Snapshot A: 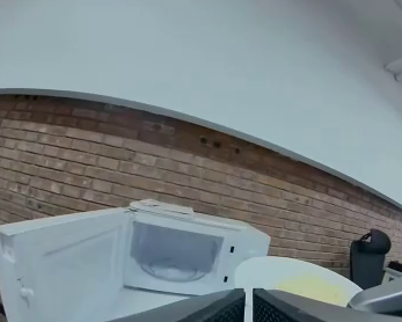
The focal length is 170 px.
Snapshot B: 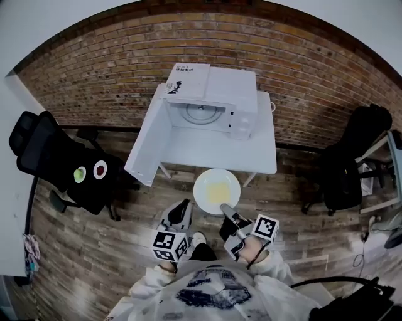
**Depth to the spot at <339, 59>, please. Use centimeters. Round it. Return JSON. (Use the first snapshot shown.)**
{"estimate_cm": 103}

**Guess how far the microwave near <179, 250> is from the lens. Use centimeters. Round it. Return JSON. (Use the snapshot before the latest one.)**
{"estimate_cm": 71}

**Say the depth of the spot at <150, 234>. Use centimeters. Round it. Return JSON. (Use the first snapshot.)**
{"estimate_cm": 72}

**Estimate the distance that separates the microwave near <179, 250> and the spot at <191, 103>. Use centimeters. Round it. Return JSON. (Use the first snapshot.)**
{"estimate_cm": 67}

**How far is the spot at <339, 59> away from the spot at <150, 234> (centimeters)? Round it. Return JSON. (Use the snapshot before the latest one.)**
{"estimate_cm": 170}

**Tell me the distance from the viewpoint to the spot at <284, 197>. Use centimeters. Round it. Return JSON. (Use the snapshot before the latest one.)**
{"estimate_cm": 96}

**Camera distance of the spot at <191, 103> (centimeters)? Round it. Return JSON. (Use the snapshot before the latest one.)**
{"estimate_cm": 86}

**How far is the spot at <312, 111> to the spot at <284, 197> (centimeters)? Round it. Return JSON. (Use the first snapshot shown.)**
{"estimate_cm": 56}

